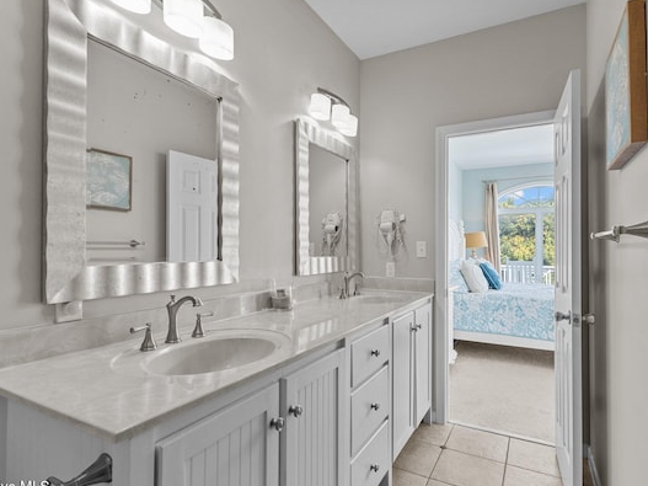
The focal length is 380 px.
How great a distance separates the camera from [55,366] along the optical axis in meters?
0.99

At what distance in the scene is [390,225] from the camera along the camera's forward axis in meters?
2.70

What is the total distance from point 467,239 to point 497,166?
143 centimetres

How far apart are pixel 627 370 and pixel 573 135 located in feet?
3.16

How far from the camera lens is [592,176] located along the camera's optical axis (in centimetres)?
205

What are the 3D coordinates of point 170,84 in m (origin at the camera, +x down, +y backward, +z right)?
(-0.59, -1.44, -0.57)

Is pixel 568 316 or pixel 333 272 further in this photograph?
pixel 333 272

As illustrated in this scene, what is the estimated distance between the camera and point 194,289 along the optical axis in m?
1.52

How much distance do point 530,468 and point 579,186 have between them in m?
1.50

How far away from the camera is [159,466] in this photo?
0.73 metres

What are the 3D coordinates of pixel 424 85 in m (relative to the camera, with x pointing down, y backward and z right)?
(-1.10, -2.67, 0.71)

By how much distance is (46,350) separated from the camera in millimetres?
1048

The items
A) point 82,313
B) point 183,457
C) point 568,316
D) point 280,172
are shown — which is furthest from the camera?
point 280,172

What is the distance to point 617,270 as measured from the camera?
1.44 metres

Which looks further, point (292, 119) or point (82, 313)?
point (292, 119)

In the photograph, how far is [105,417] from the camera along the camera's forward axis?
27.5 inches

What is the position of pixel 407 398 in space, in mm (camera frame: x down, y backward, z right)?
(863, -2102, 467)

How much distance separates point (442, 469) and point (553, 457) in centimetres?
67

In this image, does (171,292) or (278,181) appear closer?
(171,292)

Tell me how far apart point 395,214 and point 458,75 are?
102 cm

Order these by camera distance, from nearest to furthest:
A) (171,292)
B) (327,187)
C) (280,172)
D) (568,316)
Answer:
1. (171,292)
2. (568,316)
3. (280,172)
4. (327,187)

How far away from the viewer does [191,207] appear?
150cm

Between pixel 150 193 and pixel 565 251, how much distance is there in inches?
73.5
